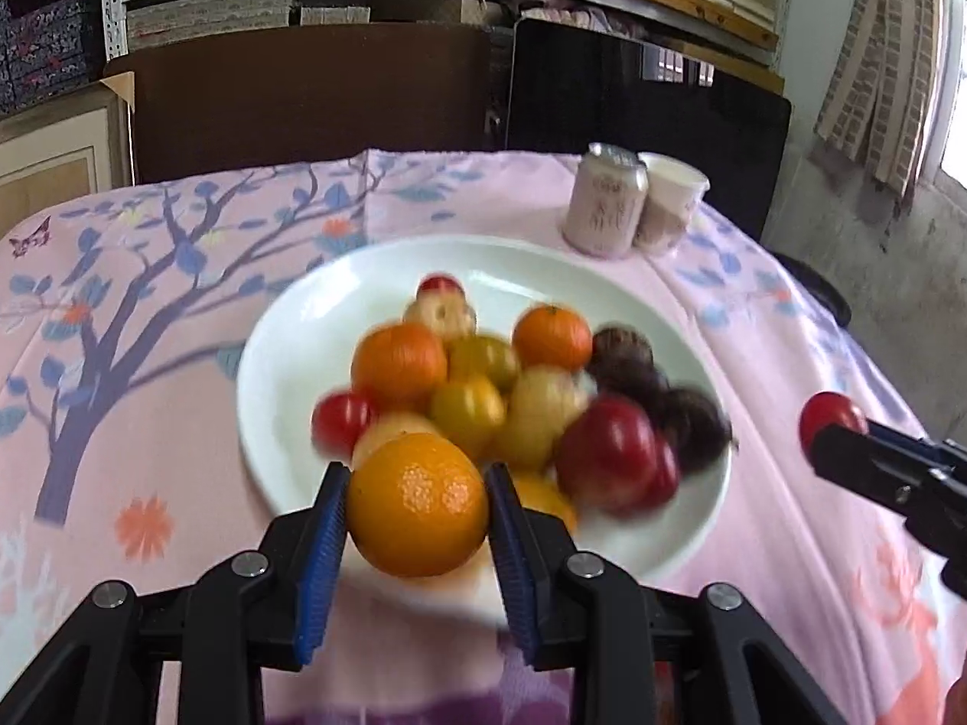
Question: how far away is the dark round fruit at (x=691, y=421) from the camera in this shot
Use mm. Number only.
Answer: 194

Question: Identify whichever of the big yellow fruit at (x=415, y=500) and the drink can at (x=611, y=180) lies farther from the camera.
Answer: drink can

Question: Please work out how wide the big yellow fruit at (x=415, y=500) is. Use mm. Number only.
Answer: 33

